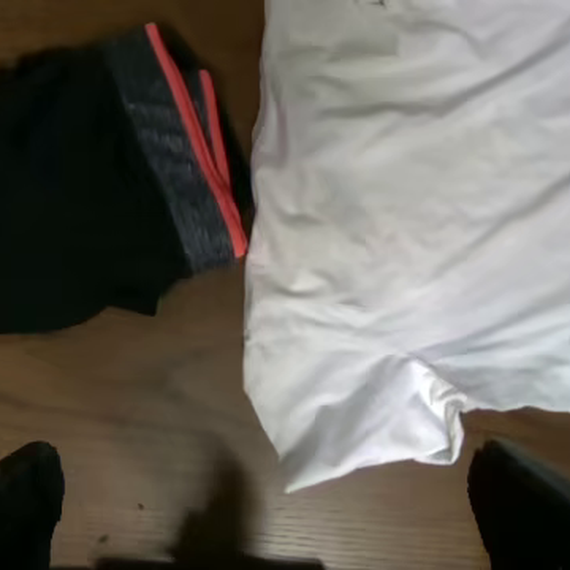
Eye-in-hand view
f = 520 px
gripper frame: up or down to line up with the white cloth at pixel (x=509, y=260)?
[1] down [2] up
1
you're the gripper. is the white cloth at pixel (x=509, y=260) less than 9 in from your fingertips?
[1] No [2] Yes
1
